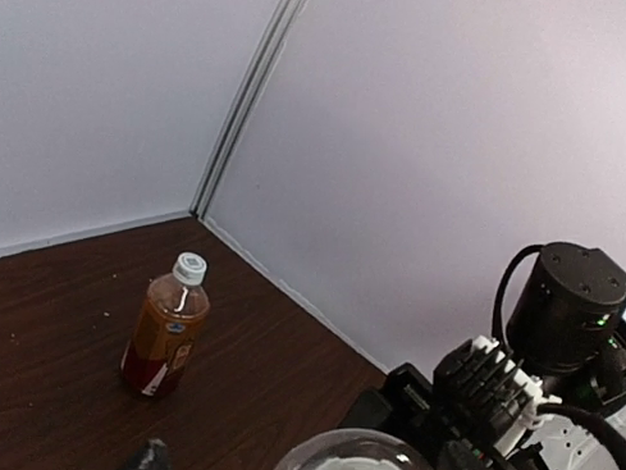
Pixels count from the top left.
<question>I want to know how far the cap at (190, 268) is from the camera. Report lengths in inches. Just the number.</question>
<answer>16.0</answer>
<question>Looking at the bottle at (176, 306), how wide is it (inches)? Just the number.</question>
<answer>2.4</answer>
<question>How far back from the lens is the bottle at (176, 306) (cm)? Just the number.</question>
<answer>41.3</answer>
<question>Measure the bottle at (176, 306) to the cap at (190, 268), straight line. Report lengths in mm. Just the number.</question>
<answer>43</answer>
